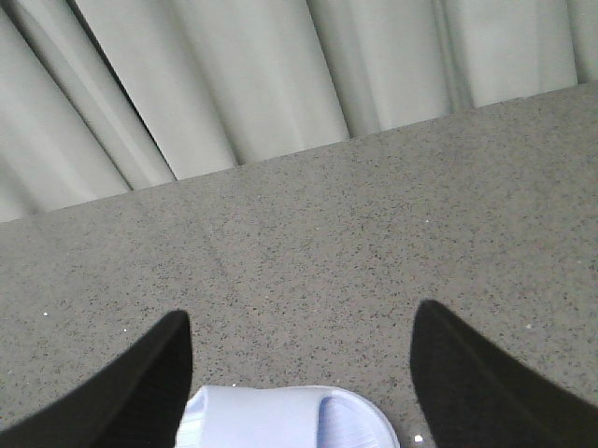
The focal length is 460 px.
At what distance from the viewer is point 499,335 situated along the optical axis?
0.351 m

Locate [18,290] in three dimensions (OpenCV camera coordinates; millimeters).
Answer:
(-358, 97, 581)

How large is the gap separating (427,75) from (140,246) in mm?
426

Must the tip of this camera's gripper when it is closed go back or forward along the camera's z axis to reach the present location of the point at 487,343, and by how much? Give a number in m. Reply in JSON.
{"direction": "back", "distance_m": 0.027}

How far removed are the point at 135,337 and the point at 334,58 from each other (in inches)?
16.10

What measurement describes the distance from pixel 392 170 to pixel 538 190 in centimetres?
16.0

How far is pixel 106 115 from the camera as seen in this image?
62.7cm

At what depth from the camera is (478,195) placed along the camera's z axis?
1.563ft

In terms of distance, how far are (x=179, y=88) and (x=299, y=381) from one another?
0.408m

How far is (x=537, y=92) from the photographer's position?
0.592m

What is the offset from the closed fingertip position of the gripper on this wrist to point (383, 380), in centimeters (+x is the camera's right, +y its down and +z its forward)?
(6.1, 9.5, 23.2)

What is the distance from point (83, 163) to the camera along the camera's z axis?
0.675 m

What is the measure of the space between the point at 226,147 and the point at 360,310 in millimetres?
354

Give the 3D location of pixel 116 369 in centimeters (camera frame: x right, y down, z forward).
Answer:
(-3.4, 2.9, 8.5)

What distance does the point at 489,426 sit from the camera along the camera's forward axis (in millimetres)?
74

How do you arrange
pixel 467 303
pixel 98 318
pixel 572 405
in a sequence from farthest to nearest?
pixel 98 318, pixel 467 303, pixel 572 405

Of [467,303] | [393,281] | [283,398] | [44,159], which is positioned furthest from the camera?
[44,159]

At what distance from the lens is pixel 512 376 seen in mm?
78

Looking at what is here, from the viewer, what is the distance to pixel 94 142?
0.664 m

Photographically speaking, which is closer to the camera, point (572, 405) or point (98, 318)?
point (572, 405)

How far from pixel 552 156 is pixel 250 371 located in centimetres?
38.0

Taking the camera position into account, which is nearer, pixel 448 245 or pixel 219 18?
pixel 448 245

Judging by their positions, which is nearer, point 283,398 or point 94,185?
point 283,398

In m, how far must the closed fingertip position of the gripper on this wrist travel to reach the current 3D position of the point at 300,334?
0.296

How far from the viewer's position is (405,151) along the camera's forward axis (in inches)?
22.72

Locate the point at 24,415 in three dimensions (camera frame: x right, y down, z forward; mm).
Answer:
(-254, 185, 421)

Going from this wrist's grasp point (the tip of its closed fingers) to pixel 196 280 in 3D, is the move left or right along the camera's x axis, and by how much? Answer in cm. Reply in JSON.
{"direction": "left", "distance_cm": 11.6}
